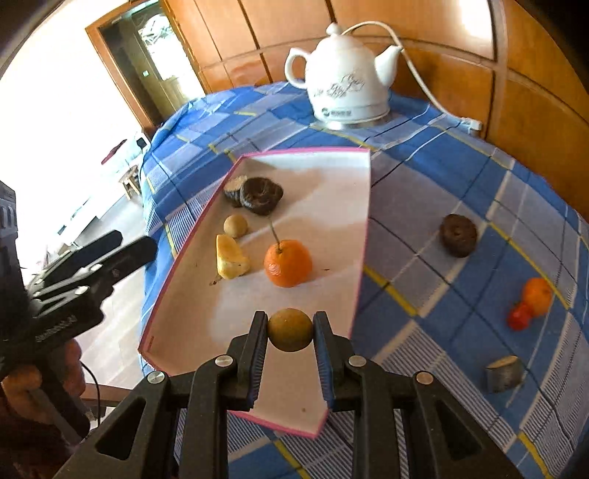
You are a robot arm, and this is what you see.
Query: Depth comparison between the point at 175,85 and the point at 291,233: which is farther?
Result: The point at 175,85.
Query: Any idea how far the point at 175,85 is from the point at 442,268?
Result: 459.3 cm.
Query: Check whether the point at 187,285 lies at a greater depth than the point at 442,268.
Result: Yes.
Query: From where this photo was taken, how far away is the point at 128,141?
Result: 151.3 cm.
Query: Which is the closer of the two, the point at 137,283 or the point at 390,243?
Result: The point at 390,243.
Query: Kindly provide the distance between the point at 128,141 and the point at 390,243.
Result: 233.7 cm.
